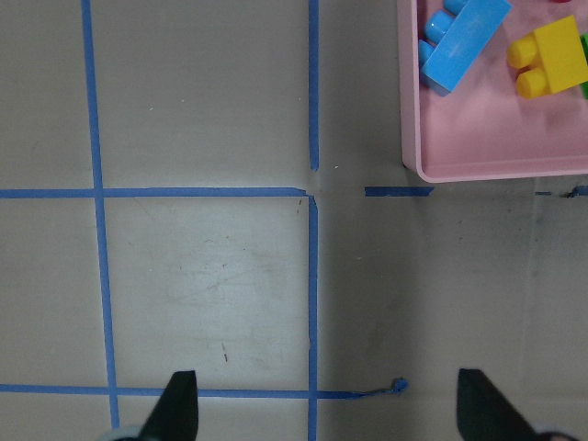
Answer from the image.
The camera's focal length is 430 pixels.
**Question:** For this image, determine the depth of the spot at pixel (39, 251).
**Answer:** The camera is 488 mm from the spot at pixel (39, 251).

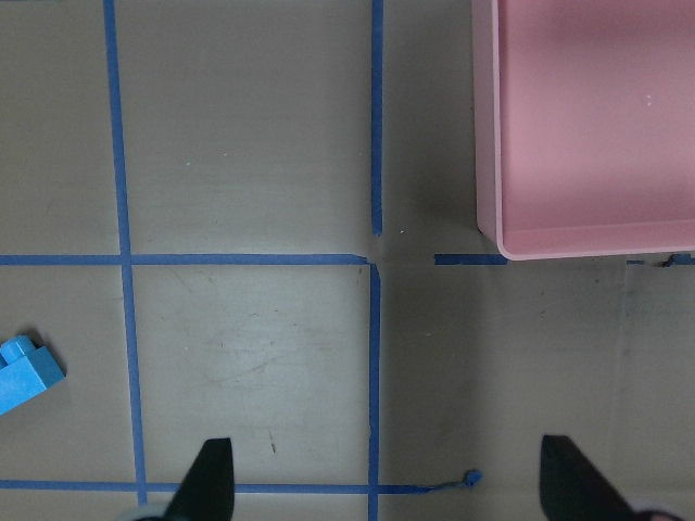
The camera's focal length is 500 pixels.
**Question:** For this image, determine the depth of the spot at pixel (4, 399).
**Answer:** The camera is 475 mm from the spot at pixel (4, 399).

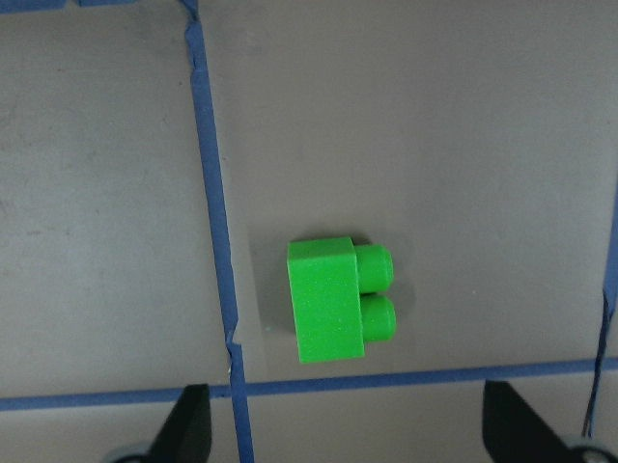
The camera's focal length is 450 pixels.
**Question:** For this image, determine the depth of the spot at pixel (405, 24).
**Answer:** The camera is 234 mm from the spot at pixel (405, 24).

